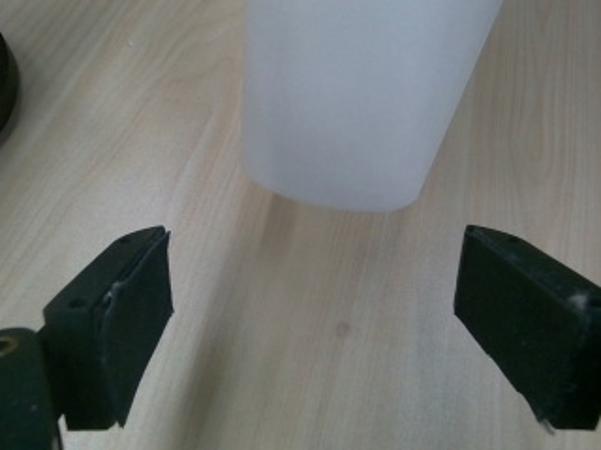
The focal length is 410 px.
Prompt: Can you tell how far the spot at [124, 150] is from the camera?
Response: 17 cm

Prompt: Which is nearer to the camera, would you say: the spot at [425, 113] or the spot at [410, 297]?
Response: The spot at [425, 113]

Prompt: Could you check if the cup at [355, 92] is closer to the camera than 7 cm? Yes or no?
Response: No

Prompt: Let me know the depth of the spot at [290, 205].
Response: 17 cm

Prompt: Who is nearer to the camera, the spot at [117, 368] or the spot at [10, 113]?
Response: The spot at [117, 368]

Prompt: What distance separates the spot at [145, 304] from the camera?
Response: 8 cm

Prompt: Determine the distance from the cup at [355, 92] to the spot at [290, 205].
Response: 8 cm

